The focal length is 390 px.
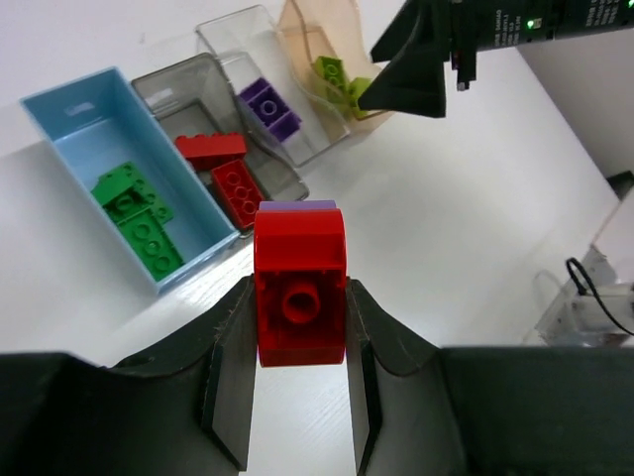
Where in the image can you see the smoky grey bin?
(182, 83)

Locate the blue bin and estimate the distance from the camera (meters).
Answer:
(75,119), 0.330 meters

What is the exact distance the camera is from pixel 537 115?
2.078 feet

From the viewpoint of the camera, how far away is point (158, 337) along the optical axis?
0.335 metres

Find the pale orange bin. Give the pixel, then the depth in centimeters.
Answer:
(302, 30), 48.0 centimeters

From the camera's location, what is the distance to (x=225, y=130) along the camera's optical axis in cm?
40.4

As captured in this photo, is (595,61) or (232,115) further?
(595,61)

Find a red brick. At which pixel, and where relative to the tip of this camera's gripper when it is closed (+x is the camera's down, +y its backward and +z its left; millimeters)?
[300,268], offset (-9, 18, 0)

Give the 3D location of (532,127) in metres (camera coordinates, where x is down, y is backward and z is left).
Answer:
(-0.178, -0.619, -0.340)

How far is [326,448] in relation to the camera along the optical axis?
1.209 ft

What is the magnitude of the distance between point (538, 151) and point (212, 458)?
67.2 cm

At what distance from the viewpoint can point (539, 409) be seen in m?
0.031

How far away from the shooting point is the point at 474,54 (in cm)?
29.6

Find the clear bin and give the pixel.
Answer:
[232, 19]

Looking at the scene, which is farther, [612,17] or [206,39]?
[206,39]

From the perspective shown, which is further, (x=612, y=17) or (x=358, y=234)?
(x=358, y=234)

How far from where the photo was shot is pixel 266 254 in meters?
0.132

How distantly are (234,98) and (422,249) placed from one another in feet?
0.895

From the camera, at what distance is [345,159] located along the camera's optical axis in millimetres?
459

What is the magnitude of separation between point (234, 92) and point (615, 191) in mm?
694

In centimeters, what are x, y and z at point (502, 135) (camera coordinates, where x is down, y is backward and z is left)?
(-15.6, -58.5, -27.6)

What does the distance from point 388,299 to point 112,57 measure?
14.90 inches
